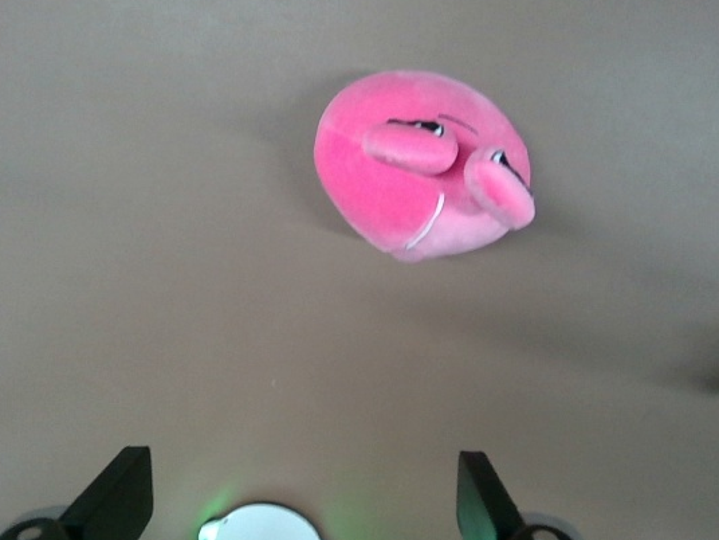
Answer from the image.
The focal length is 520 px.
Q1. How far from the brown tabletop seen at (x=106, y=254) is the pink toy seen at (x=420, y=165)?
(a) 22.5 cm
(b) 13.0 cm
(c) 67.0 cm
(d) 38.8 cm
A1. (d) 38.8 cm

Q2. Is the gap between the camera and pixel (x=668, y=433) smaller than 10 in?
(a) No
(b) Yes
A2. (a) No

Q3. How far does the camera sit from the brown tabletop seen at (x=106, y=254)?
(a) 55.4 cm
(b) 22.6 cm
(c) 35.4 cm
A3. (a) 55.4 cm

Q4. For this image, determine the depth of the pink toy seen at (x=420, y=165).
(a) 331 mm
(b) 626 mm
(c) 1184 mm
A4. (a) 331 mm

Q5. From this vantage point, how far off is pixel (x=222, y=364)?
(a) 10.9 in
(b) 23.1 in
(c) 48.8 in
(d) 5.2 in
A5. (b) 23.1 in

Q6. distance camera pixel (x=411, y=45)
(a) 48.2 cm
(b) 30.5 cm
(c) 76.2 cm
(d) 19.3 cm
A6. (a) 48.2 cm

